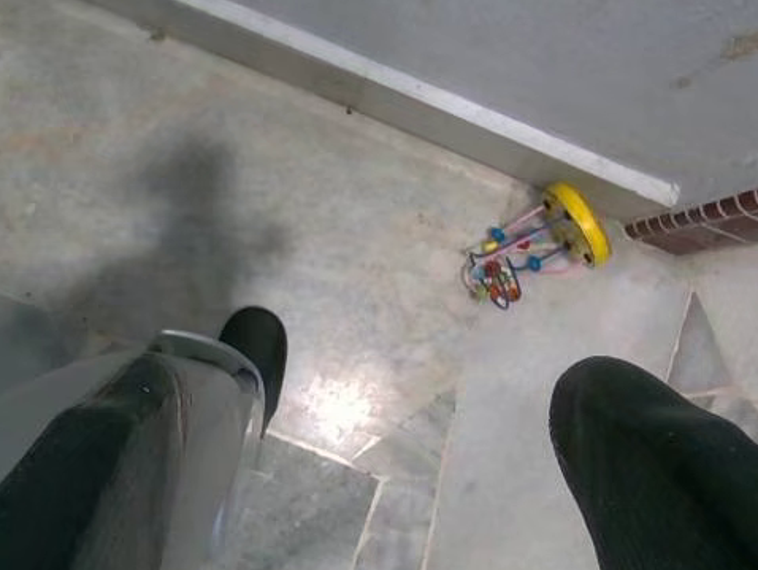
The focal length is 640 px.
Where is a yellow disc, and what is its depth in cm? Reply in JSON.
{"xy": [579, 223], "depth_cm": 55.3}
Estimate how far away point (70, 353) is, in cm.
63.1
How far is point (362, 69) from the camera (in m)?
0.536
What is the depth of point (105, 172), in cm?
62.0
